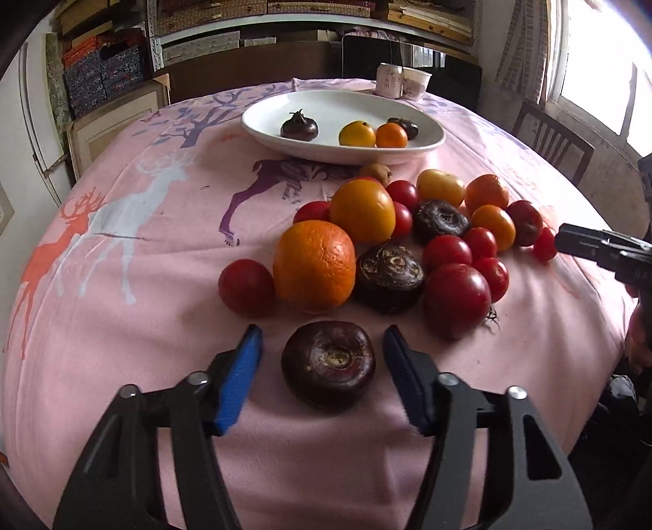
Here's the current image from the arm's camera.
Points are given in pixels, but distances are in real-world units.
Measure point (289, 108) to point (357, 215), straight line. 29.7 cm
Give me the direct distance from point (254, 180) to point (393, 310). 17.2 cm
Who is nearer to the camera, point (357, 215) or point (254, 180)? point (357, 215)
farther from camera: point (281, 161) than point (393, 310)? yes
What's the as-the-crow-flies distance from point (109, 261) to point (433, 348)? 23.9 cm
How far is point (109, 261) from where the picture was taken? 14.9 cm
Compare point (289, 108) with point (433, 348): which one is closer to the camera? point (433, 348)
